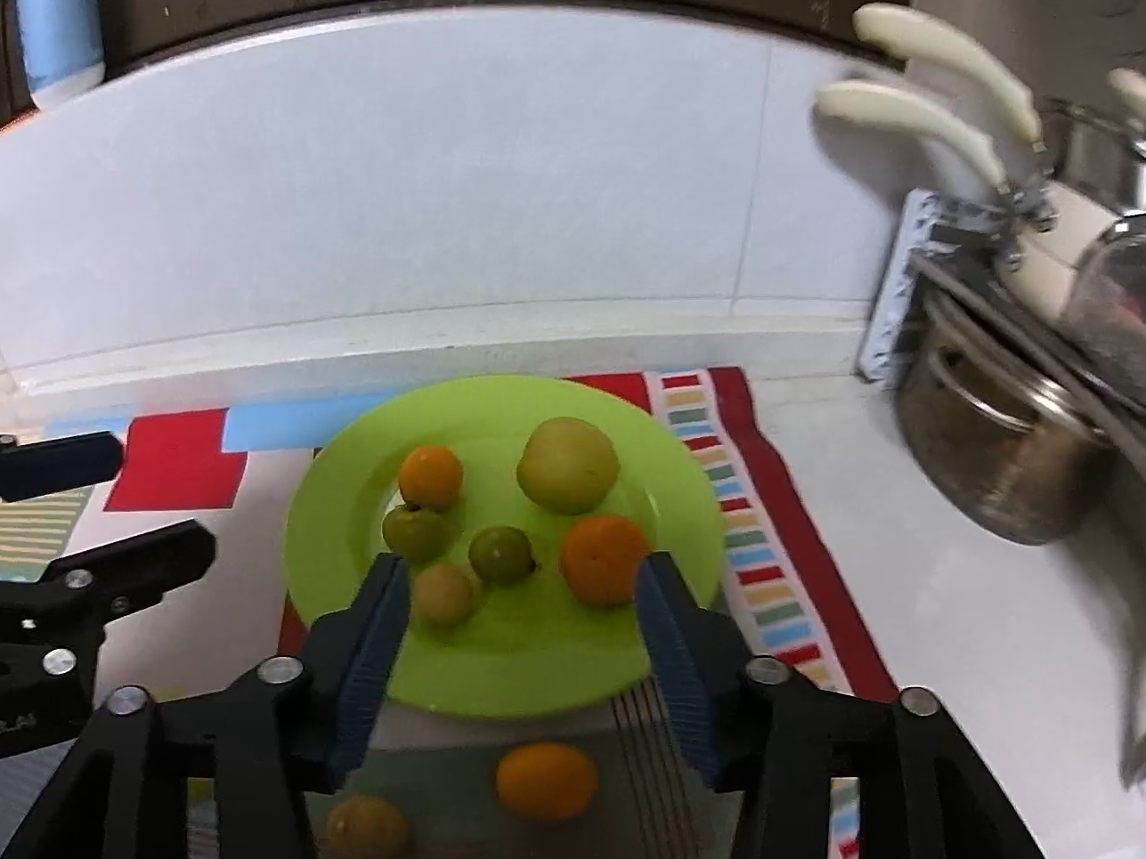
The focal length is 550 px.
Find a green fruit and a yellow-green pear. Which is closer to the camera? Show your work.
Green fruit: at (365, 827), depth ≈ 14.3 cm
Yellow-green pear: at (567, 465), depth ≈ 26.2 cm
Depths: 14.3 < 26.2
Closer: green fruit
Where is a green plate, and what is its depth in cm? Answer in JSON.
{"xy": [336, 506], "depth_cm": 27.3}
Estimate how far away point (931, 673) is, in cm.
19.6
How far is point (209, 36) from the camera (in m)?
0.259
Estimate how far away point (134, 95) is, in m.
0.222
